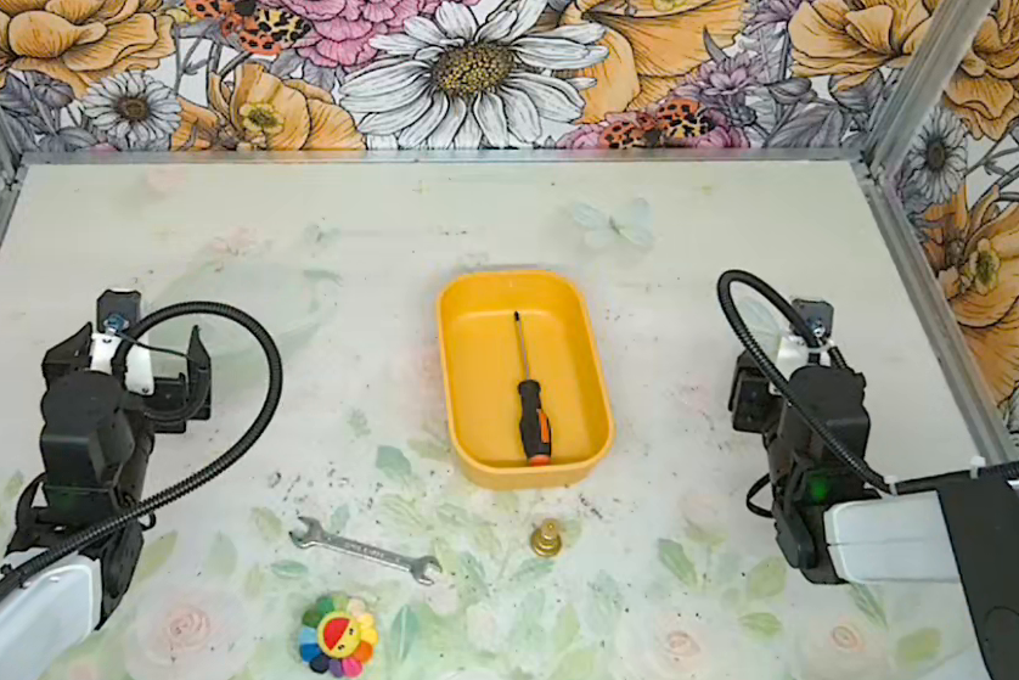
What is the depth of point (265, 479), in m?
0.946
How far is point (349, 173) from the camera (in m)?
1.236
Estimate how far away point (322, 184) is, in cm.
122.6
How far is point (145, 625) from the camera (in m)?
0.852
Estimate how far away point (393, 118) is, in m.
1.233
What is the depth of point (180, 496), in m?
0.634
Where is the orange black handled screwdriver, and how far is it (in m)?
(536, 434), 0.942 m
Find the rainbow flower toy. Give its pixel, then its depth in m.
(337, 629), 0.832 m
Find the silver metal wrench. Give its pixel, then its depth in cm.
(314, 537), 90.1 cm
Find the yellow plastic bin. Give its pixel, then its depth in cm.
(563, 338), 105.6 cm
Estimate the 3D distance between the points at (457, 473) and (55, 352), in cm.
41.2
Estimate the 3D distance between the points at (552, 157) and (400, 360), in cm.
41.6
